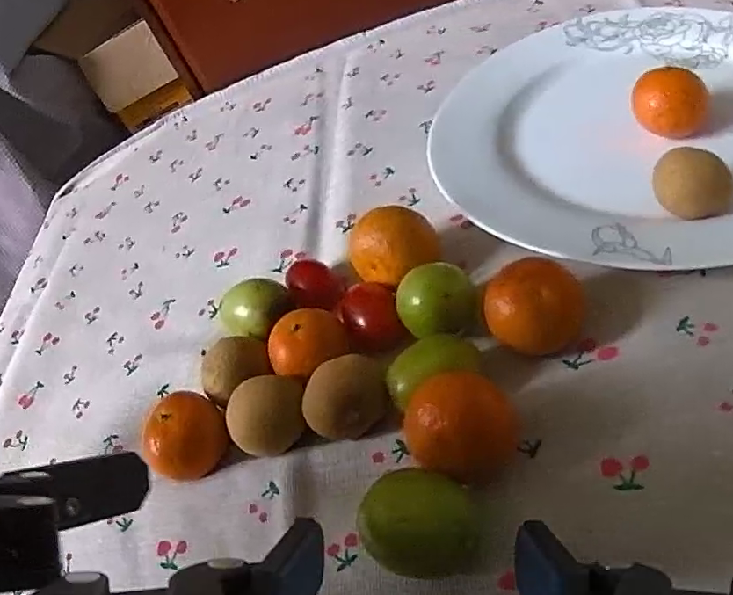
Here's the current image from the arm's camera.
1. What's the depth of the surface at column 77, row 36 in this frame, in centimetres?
The surface at column 77, row 36 sits 62.1 cm from the camera.
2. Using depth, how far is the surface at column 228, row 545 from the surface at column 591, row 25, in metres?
The surface at column 228, row 545 and the surface at column 591, row 25 sit about 0.311 m from each other.
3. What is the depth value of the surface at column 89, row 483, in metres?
The surface at column 89, row 483 lies at roughly 0.166 m from the camera.
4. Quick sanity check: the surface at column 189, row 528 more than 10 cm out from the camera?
Yes
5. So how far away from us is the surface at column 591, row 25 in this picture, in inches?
Measured from the camera, the surface at column 591, row 25 is 12.7 in away.
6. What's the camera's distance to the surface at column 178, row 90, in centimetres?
The surface at column 178, row 90 appears at a camera distance of 61.7 cm.
